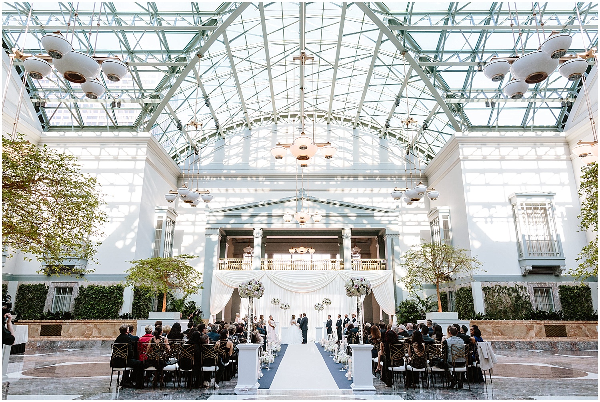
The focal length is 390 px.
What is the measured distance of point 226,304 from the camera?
63.1 feet

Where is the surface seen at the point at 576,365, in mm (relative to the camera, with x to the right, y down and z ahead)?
(7007, 4165, 9875)

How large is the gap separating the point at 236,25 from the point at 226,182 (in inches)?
412

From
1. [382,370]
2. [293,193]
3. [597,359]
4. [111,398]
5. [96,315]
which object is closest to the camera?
[111,398]

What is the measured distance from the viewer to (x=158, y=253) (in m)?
20.3

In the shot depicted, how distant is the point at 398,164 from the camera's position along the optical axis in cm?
2533

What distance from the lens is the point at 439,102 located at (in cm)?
1795

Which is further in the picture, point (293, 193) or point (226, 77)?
point (293, 193)

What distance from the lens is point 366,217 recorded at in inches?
834

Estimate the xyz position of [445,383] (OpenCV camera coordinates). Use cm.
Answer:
(283, 353, 755)

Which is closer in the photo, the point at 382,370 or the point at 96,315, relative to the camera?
the point at 382,370

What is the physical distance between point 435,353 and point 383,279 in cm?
1203

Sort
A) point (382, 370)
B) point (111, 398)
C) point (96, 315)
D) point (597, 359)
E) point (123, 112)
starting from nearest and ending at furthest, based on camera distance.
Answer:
1. point (111, 398)
2. point (382, 370)
3. point (597, 359)
4. point (96, 315)
5. point (123, 112)

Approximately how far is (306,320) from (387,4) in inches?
558

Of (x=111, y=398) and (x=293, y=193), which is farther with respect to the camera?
(x=293, y=193)

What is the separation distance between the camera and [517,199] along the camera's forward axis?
17688 mm

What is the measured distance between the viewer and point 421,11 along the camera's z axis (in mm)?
15406

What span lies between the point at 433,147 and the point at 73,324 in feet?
68.8

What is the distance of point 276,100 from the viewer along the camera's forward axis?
24.6 meters

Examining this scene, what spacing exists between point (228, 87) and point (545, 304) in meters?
18.7

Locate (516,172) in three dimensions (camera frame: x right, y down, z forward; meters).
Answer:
(10.33, -1.34, 18.59)

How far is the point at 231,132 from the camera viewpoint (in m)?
26.2

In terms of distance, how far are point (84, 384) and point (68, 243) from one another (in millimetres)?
2992
